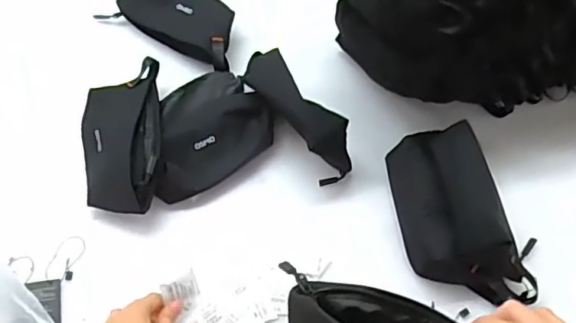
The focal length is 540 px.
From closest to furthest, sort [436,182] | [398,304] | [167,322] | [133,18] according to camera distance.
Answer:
[398,304], [167,322], [436,182], [133,18]

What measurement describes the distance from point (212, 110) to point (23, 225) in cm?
26.9

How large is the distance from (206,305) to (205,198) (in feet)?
0.442

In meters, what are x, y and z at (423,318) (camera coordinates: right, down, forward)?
(0.101, 0.117, 0.404)

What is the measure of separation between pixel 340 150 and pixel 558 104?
300 millimetres

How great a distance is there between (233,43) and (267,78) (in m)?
0.130

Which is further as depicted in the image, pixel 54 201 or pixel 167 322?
pixel 54 201

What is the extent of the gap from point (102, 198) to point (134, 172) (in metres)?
0.060

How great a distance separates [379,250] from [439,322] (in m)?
0.226

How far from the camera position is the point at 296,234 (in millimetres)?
646

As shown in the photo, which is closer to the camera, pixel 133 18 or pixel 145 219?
pixel 145 219

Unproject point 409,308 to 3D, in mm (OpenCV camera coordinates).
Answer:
(92, 111, 408)

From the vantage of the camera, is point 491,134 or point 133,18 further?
point 133,18

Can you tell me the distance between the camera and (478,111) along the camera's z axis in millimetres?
698

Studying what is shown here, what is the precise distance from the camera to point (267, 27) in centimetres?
75.8

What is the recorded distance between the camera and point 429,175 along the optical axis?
2.026 ft

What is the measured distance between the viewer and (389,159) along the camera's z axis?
26.02 inches

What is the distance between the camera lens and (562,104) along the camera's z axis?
0.699 m

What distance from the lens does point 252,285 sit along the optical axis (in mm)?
608

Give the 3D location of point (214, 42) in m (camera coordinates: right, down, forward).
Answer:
(-0.098, -0.159, 0.731)

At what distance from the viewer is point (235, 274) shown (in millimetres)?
619

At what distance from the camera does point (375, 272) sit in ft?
2.017

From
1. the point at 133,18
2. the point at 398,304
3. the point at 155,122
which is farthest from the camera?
the point at 133,18
